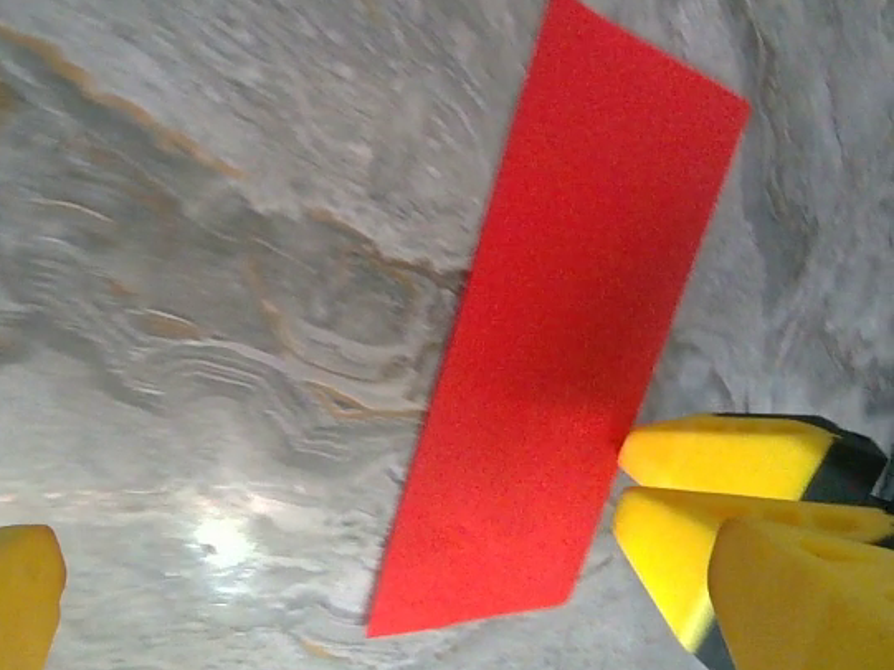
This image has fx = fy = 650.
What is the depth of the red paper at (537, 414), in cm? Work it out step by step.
Actual span ≈ 20.0 cm
Edge pixels: (474, 618), (652, 48)
Apparent span = √((652 - 474)² + (618 - 48)²) = 597 px
Distance = focal length × actual span / apparent span = 650 × 20.0 / 597 = 21.8 cm
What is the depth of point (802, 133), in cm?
26.7
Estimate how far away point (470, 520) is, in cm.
21.4
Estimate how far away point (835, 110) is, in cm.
27.7
